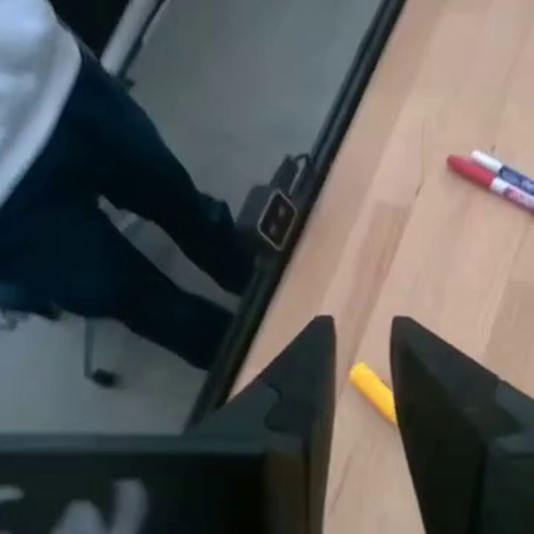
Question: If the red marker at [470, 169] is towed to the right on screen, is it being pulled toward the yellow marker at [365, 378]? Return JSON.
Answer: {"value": "no"}

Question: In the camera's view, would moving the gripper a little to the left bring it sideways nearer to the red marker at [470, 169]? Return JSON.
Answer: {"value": "no"}

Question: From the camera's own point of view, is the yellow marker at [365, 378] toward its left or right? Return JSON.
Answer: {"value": "right"}

